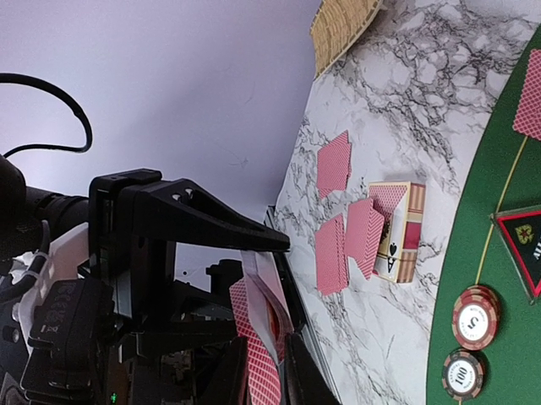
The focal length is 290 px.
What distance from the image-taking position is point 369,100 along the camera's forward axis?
0.331 metres

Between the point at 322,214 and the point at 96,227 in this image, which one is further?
the point at 322,214

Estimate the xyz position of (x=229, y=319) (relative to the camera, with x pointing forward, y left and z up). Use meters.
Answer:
(0.175, 0.022, -0.076)

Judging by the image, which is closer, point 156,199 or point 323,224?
point 156,199

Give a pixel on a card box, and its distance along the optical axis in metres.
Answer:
(397,232), 0.238 metres

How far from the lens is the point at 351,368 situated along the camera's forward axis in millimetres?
296

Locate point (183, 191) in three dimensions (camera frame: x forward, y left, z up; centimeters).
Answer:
(15.9, 4.5, 0.5)

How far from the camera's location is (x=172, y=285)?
18.8cm

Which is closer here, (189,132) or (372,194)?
(372,194)

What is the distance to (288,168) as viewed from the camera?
589mm

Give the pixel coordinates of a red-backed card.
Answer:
(262, 371)

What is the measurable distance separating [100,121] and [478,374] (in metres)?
0.652

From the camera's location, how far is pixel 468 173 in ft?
0.611

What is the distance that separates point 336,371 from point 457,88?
348 millimetres

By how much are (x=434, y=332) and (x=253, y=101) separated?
1.614 feet

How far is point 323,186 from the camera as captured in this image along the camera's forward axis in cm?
43.0

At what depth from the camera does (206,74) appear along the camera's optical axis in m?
0.499

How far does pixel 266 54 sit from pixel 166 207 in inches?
18.32

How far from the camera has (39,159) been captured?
49.9 cm
